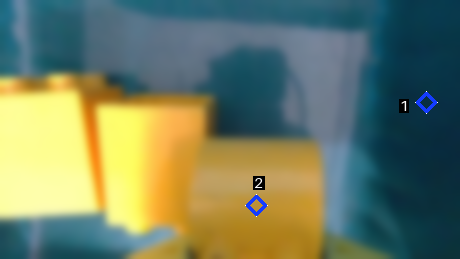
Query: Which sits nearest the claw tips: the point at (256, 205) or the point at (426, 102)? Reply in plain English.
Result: Between the point at (256, 205) and the point at (426, 102), the closer to the fingers is the point at (256, 205).
